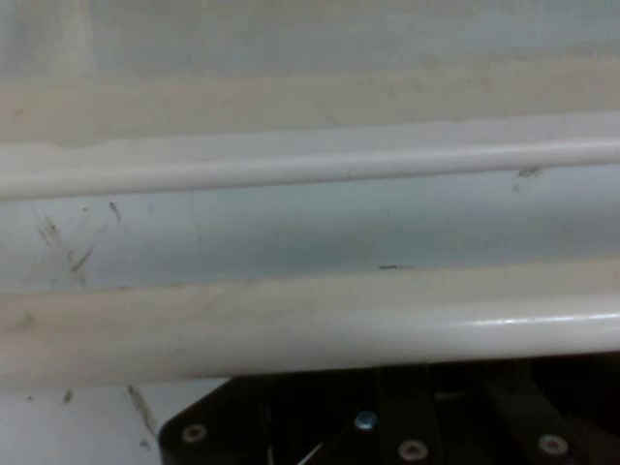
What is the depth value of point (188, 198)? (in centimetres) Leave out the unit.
26.1
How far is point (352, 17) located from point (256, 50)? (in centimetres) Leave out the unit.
5.1
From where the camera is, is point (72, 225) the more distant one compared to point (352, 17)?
no
